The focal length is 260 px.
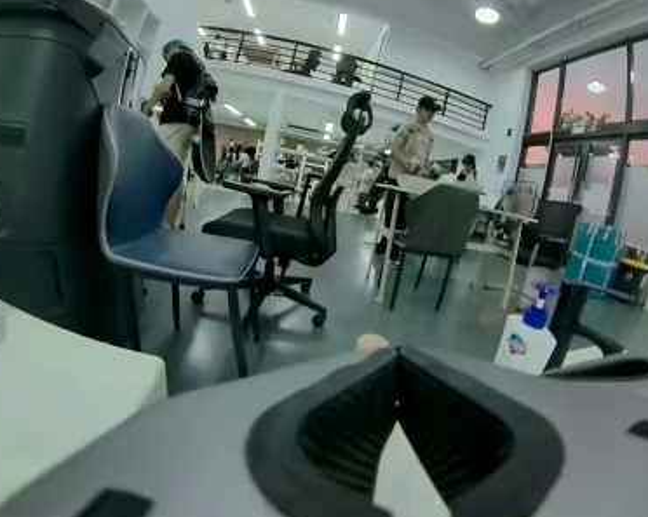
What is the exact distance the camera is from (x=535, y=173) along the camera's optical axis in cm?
385.8

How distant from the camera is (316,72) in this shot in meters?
4.768

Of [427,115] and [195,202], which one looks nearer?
[427,115]

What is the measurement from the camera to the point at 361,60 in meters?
4.495

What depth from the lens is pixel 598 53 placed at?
6.823 ft

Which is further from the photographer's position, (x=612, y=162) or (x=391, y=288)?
(x=612, y=162)

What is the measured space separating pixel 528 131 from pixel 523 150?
0.445m

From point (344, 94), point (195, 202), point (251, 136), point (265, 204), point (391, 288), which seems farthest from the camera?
point (251, 136)

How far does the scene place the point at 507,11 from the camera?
2903mm

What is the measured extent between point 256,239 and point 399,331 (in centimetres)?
82.5

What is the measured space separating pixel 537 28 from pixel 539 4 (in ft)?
1.651

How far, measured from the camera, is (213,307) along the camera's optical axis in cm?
127.4

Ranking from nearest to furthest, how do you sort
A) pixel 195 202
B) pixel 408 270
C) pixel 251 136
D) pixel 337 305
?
pixel 337 305 → pixel 408 270 → pixel 195 202 → pixel 251 136

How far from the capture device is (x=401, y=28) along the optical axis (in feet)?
13.879

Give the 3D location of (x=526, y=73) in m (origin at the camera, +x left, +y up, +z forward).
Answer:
(-4.109, 3.888, 3.569)

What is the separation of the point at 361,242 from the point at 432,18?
5.154m

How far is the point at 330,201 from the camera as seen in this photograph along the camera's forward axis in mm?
1197

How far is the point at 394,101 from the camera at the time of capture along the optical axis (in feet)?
15.171

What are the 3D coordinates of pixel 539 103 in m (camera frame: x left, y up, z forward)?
(-4.323, 3.182, 3.612)

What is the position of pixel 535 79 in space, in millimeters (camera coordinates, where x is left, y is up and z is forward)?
(-4375, 3838, 3585)

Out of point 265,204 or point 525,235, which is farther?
point 525,235

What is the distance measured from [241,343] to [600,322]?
2587mm

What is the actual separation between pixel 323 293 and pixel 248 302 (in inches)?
18.21
